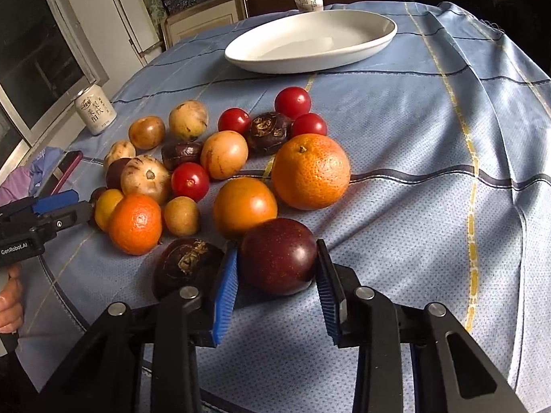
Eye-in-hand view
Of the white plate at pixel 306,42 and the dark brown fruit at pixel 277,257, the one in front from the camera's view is the dark brown fruit.
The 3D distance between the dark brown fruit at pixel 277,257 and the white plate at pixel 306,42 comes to 14.2 inches.
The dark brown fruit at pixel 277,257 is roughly 1.4 inches across.
